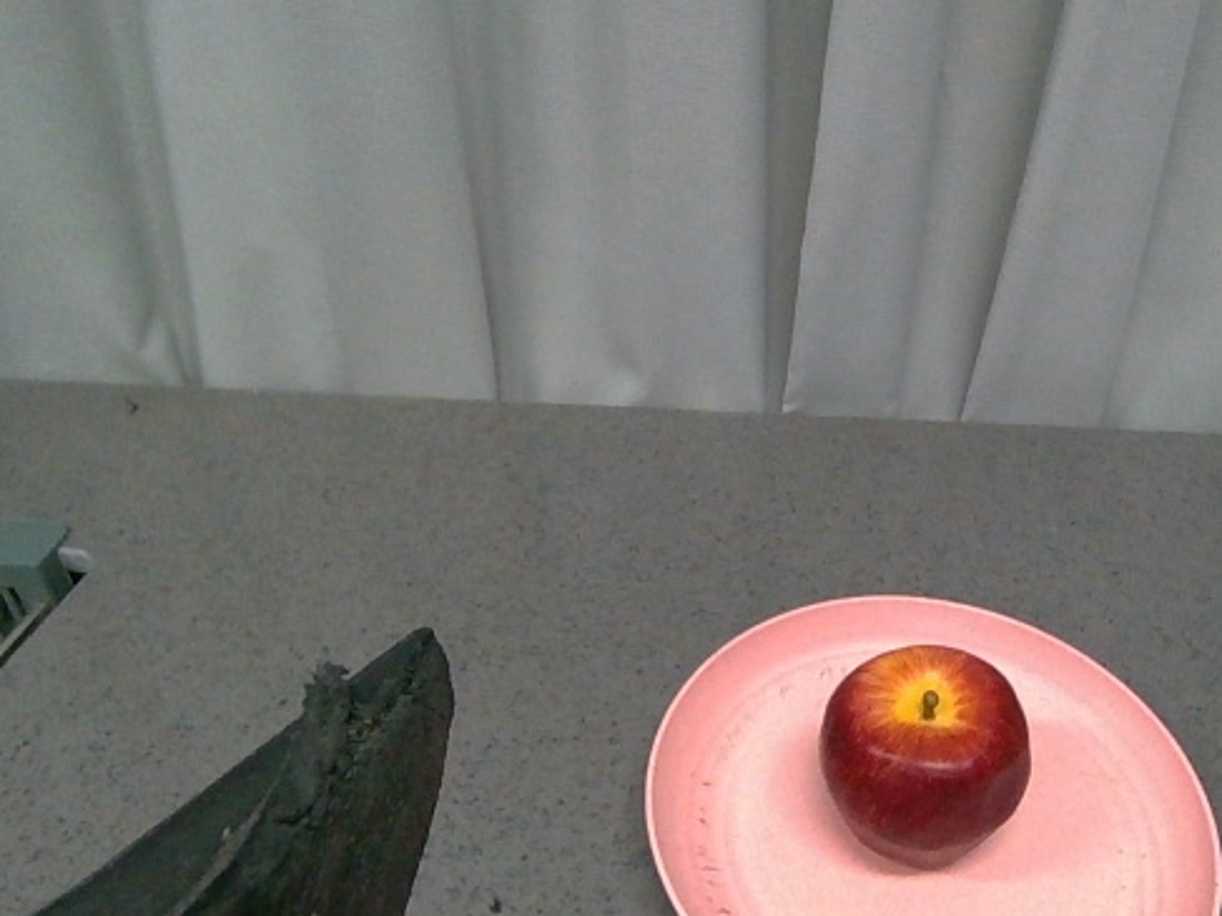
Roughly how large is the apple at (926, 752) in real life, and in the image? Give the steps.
Real size ≈ 7.8 cm
Opposite edges: (878, 655), (973, 846)
Apparent size = sqrt((973 - 878)^2 + (846 - 655)^2) = 213 px
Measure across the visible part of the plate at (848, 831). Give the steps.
Real size ≈ 22.3 cm
Opposite edges: (648, 831), (1215, 831)
Apparent size = 1215 - 648 = 567 px
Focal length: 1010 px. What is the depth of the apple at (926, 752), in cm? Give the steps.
Depth = focal length * real size / apparent size = 1010 * 7.8 / 213 = 37.0 cm
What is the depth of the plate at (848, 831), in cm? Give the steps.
Depth = focal length * real size / apparent size = 1010 * 22.3 / 567 = 39.7 cm
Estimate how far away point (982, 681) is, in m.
0.382
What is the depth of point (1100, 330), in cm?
67.3
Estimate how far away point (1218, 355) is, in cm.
68.9
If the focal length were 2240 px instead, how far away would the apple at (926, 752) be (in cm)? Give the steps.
Depth = focal length * real size / apparent size = 2240 * 7.8 / 213 = 82.0 cm
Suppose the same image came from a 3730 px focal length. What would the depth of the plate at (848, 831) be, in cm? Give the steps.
Depth = focal length * real size / apparent size = 3730 * 22.3 / 567 = 146.7 cm
